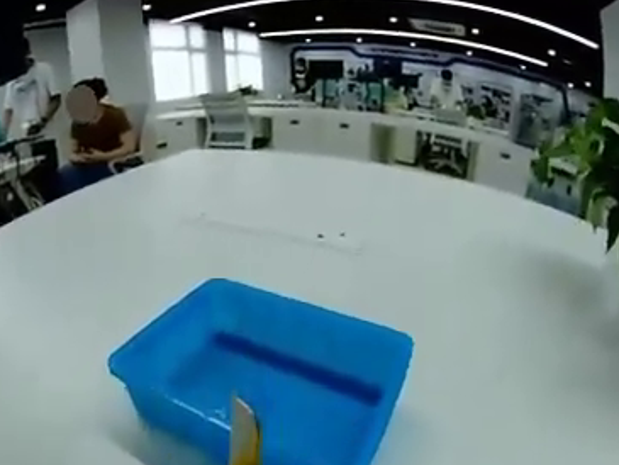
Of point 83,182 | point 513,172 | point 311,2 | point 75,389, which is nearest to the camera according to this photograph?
point 75,389

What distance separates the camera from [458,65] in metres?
4.706

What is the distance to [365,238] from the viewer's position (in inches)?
19.83

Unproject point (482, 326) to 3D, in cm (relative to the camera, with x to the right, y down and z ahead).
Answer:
(18.2, 8.6, 33.1)

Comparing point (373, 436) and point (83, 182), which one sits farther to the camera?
point (83, 182)

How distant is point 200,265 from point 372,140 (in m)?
2.287

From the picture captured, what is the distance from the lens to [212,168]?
86.9cm

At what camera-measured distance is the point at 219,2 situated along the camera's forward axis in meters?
4.048

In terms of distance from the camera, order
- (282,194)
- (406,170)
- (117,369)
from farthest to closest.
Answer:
(406,170) → (282,194) → (117,369)

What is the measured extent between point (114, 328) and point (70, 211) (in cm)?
47.5

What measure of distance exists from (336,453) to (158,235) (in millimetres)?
412

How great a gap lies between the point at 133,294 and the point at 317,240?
25.2 centimetres

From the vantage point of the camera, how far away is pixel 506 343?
1.008 feet

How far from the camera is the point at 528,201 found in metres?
0.799

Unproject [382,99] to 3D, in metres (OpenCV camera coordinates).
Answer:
(1.009, -1.782, 4.484)

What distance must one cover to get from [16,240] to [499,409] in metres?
0.759

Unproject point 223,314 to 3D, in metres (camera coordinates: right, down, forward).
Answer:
(-0.071, 0.067, 0.282)

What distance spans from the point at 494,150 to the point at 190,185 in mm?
2027

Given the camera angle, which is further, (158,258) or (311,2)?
(311,2)

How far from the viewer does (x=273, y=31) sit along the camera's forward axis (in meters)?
5.507

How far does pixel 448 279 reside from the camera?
0.413 m

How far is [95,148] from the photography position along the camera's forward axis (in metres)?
1.852

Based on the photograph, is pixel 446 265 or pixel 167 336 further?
pixel 446 265
